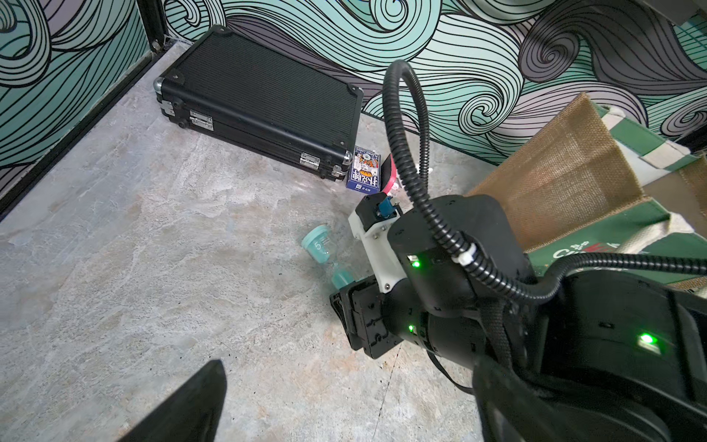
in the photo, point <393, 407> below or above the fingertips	below
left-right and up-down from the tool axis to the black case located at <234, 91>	left 175 mm; up 89 mm
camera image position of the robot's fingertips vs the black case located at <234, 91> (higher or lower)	lower
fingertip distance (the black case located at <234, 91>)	415 mm
